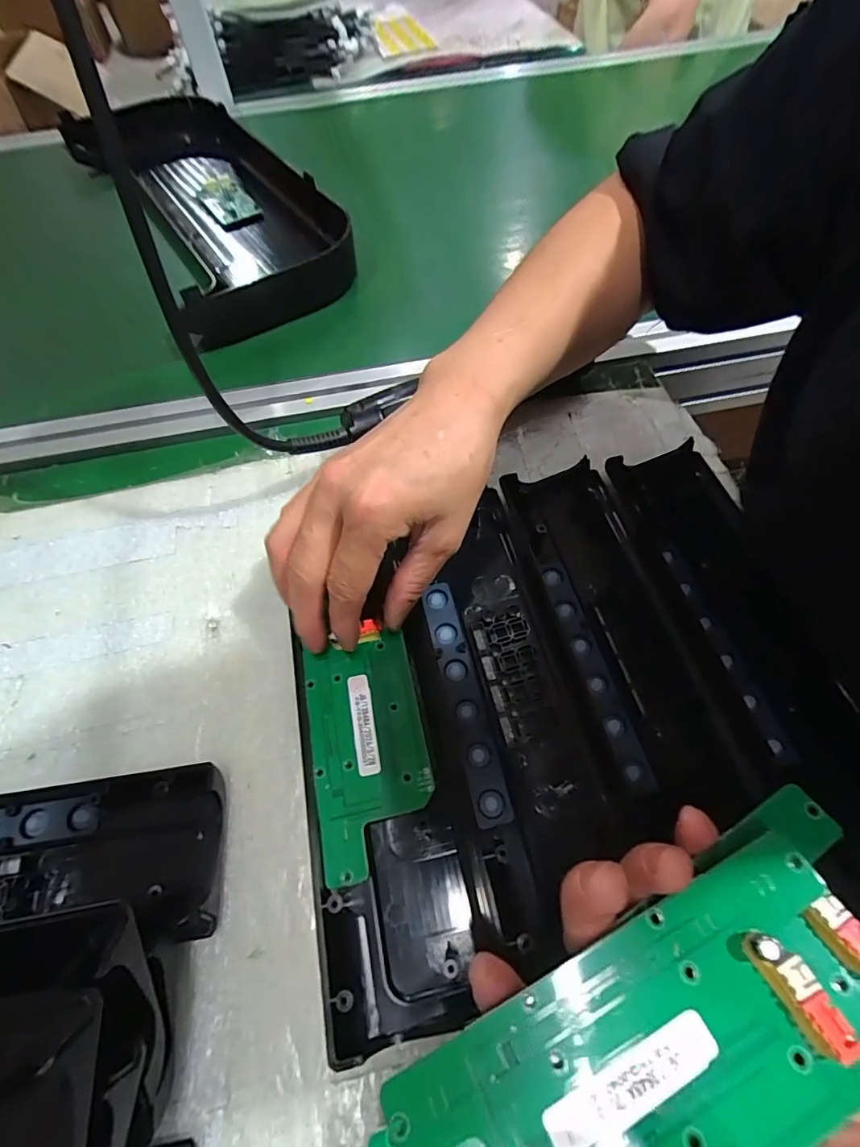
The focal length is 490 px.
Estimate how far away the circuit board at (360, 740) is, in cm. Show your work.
Opposite edges: (333, 646), (362, 883)
Actual span ≈ 11.6 cm
Span in pixels = √((362 - 333)² + (883 - 646)²) = 239 px
Depth = focal length · actual span / span in pixels = 490 · 11.6 / 239 = 23.8 cm
